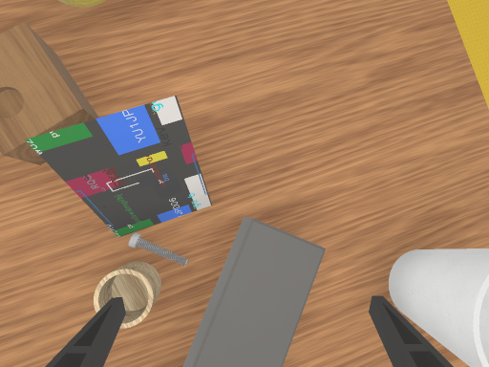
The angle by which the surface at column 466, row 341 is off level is 83°.
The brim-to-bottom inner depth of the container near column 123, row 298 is 2 centimeters.
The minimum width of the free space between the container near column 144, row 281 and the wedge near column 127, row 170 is 2 centimeters.
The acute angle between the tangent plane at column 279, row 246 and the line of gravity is 90°.
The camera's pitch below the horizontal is 82°.
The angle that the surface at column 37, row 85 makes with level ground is 0°.
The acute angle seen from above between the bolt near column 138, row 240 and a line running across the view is 24°.
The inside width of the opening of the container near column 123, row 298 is 3 centimeters.
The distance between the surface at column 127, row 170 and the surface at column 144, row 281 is 6 centimeters.
